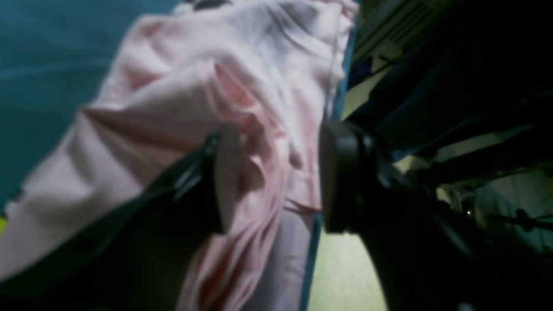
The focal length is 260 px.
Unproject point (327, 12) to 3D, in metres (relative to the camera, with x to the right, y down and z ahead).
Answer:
(0.059, -0.165, 0.303)

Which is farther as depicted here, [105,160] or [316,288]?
[316,288]

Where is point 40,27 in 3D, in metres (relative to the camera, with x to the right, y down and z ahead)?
(-0.142, -0.077, 0.164)

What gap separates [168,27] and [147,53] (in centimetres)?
2.9

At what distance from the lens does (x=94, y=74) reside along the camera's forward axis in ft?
0.56

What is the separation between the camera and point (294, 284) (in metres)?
0.18

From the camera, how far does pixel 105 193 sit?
13.6 cm

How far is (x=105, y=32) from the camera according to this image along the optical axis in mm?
182

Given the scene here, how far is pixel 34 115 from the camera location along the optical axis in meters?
0.15

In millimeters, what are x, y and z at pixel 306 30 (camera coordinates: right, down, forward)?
(32, -130, 275)

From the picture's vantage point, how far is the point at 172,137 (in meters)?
0.16

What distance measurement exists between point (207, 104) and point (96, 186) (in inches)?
2.80

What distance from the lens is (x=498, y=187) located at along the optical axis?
7.186 ft

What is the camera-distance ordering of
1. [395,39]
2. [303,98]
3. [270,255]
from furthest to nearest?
[395,39], [303,98], [270,255]

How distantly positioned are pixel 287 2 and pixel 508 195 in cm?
290.0

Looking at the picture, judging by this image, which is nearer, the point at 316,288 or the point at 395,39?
the point at 395,39

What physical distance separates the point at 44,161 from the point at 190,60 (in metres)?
0.10

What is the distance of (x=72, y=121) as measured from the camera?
0.509 feet

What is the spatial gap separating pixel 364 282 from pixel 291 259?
116.1 centimetres

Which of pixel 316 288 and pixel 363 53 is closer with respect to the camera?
pixel 363 53

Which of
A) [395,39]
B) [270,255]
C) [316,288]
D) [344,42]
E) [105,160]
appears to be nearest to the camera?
[105,160]

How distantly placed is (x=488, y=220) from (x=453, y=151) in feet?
1.96

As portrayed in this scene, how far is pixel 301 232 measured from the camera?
20.1 centimetres
